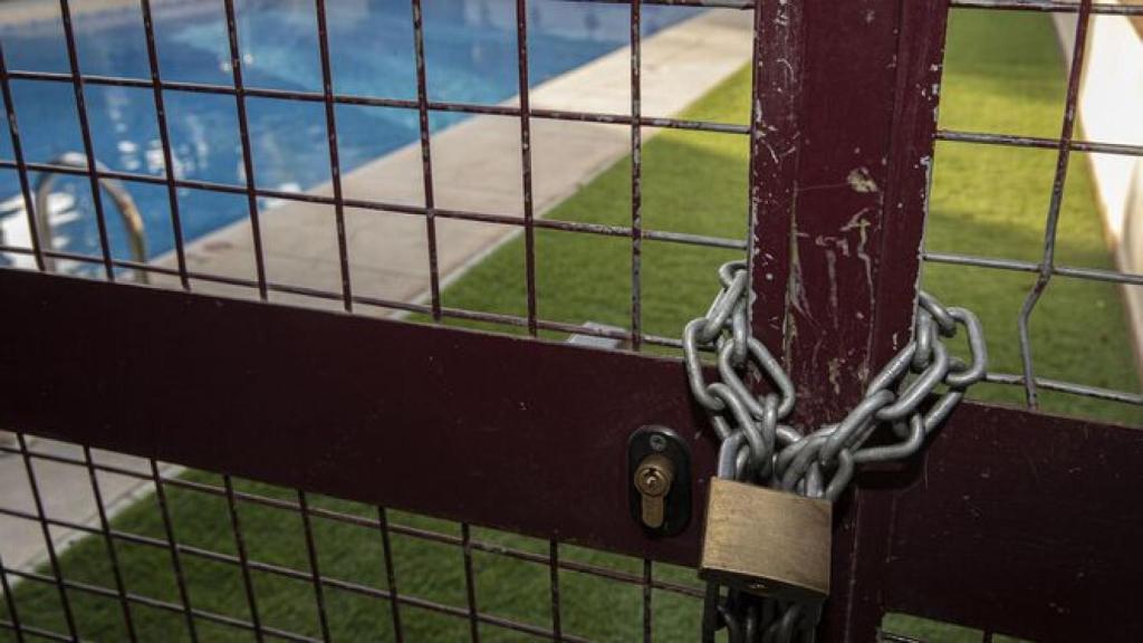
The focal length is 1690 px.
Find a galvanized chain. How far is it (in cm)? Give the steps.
Position in the image: (819, 447)
Edge pixels: (707, 635), (922, 291)
Apparent size = sqrt((922 - 707)**2 + (635 - 291)**2) = 406 px
Real size ~ 16.8 cm
Depth = focal length * real size / apparent size = 1690 * 16.8 / 406 = 69.9 cm
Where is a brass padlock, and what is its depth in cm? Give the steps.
Position in the image: (767, 541)
Edge pixels: (707, 514), (828, 568)
Apparent size = sqrt((828 - 707)**2 + (568 - 514)**2) = 133 px
Real size ~ 5.4 cm
Depth = focal length * real size / apparent size = 1690 * 5.4 / 133 = 68.6 cm
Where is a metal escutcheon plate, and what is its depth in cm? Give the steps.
Position in the image: (678, 483)
Edge pixels: (653, 425), (670, 535)
Apparent size = sqrt((670 - 653)**2 + (535 - 425)**2) = 111 px
Real size ~ 5.0 cm
Depth = focal length * real size / apparent size = 1690 * 5.0 / 111 = 76.1 cm
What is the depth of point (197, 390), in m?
0.857
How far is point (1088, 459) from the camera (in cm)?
70.1
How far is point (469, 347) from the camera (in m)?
0.786
